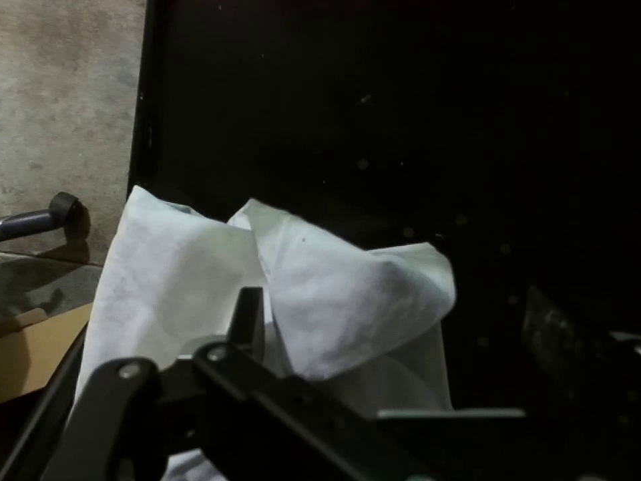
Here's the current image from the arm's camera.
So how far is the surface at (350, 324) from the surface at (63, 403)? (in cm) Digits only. 19.4
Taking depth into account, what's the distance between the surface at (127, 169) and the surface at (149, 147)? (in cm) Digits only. 80.2
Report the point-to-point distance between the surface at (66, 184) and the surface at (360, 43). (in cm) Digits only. 93.2
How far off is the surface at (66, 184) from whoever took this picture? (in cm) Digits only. 101.5
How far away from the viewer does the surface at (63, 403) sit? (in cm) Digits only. 26.1
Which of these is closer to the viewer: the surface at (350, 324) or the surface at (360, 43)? surface at (350, 324)
